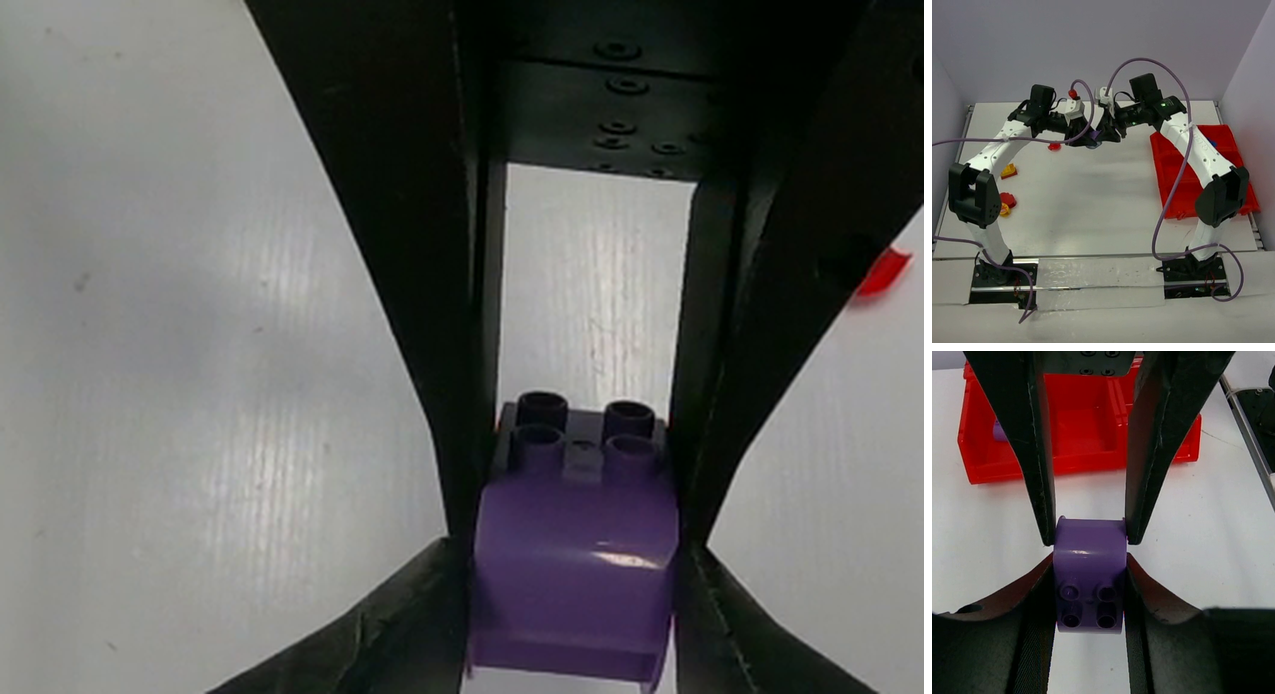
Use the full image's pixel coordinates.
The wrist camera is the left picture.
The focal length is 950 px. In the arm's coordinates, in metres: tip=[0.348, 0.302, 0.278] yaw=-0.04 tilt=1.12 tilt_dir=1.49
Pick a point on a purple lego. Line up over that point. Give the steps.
Purple lego: at (578, 572)
Spot straight below the gripper: (567, 562)
Offset right in the image ≈ 0.001 m
Offset up in the image ≈ -0.002 m
Image right, in the arm's axes = (cos(yaw), sin(yaw)) = (cos(-0.04), sin(-0.04)) = (0.999, -0.040)
Image up, in the arm's axes = (-sin(yaw), cos(yaw)) = (0.040, 0.999)
Move = offset right * image right + offset up * image up = 0.001 * (0.999, -0.040) + (-0.002) * (0.040, 0.999) = (0.001, -0.002) m
Target = tip + move = (0.348, 0.302) + (0.001, -0.002) = (0.349, 0.300) m
Length of the move = sqrt(0.001^2 + (-0.002)^2) = 0.002 m
Lined up before moving (within 0.02 m)? 0.002 < 0.02, so yes
